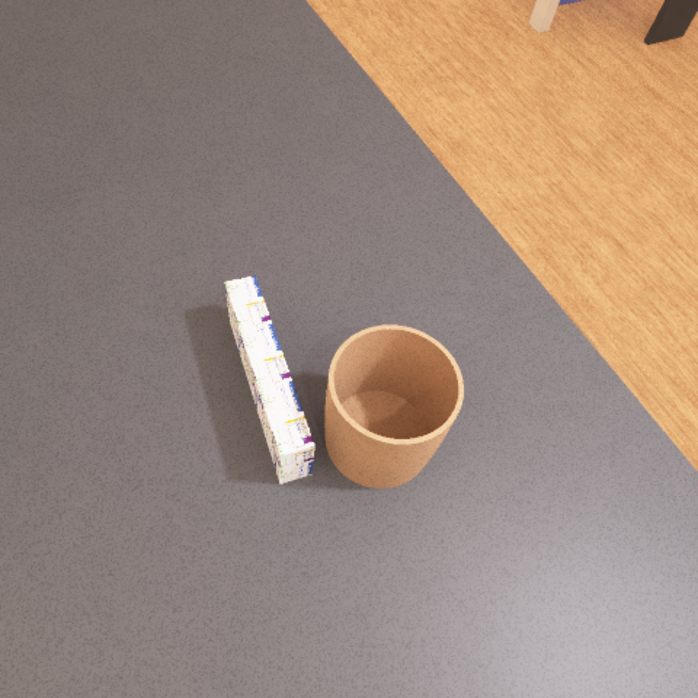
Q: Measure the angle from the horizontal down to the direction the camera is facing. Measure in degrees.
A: ~57 deg
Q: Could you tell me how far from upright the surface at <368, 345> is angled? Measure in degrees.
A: ~0 deg
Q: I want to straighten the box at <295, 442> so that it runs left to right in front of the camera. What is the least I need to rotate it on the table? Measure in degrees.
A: ~70 deg
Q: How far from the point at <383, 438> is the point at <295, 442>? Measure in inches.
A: ~3 inches
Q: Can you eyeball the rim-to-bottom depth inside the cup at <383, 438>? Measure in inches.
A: ~3 inches
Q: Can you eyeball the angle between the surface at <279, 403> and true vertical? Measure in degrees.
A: ~90 deg
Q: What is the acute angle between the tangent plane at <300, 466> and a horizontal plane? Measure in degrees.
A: ~90 deg
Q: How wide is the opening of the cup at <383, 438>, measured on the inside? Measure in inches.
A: ~3 inches
